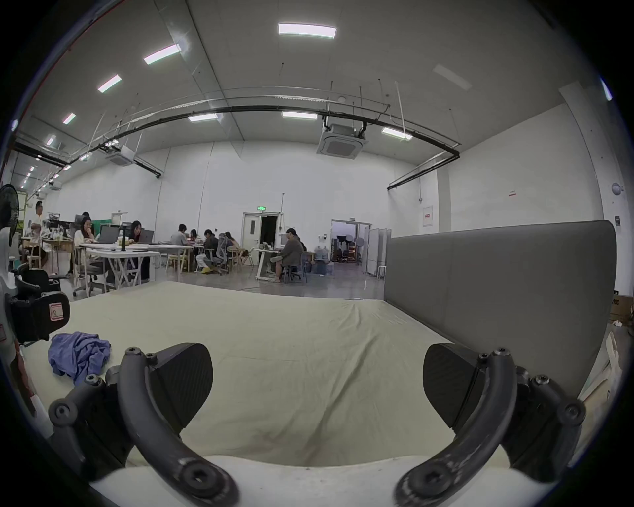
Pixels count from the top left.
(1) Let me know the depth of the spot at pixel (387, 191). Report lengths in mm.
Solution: The depth is 7597 mm.
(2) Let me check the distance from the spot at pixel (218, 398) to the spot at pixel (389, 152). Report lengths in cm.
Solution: About 893.8 cm, straight-line.
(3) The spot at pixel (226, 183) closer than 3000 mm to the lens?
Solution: No.
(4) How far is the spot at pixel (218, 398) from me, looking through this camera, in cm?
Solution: Roughly 31.9 cm from the viewpoint.
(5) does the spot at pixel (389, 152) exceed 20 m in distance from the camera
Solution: No.
